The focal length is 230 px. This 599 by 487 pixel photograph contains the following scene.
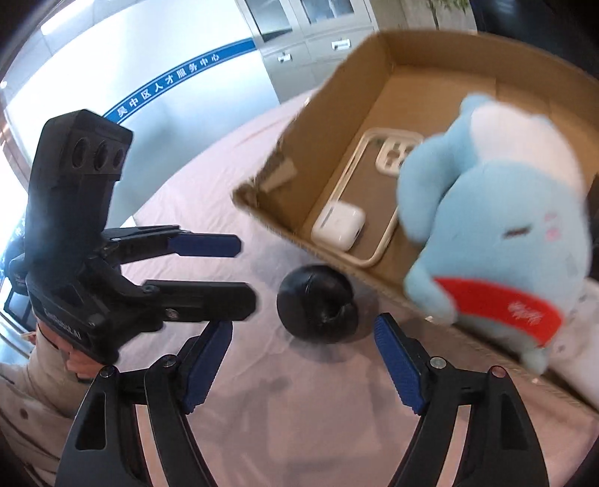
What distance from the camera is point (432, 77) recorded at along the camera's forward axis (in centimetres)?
20.7

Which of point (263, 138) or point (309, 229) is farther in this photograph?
point (263, 138)

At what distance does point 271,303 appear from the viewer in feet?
0.692

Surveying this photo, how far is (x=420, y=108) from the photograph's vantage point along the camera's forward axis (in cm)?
20.4

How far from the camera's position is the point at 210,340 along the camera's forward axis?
0.087m

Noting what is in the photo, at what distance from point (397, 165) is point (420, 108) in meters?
0.097

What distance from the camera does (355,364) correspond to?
153 mm

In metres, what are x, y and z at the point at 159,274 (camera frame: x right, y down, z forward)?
(-0.214, 0.033, 0.304)

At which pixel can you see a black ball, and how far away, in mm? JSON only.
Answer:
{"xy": [316, 305], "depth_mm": 140}

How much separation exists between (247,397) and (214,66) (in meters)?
1.507

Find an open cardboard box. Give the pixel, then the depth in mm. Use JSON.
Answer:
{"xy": [337, 109], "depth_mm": 203}

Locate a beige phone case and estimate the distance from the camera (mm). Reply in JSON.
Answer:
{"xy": [374, 187], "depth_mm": 205}

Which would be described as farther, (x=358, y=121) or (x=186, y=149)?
(x=186, y=149)

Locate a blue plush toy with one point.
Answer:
(498, 224)

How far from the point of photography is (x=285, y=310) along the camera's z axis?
14.9 cm

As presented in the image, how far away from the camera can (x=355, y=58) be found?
189 millimetres

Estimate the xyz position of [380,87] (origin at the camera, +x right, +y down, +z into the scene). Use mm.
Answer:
(104, -216, 232)

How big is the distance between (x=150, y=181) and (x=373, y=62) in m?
1.429

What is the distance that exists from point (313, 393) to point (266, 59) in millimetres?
1565

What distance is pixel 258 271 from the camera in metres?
0.242

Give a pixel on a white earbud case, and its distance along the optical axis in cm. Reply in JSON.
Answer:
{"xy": [338, 224], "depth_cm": 19.4}

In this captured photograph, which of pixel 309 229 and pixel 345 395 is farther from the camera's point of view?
pixel 309 229
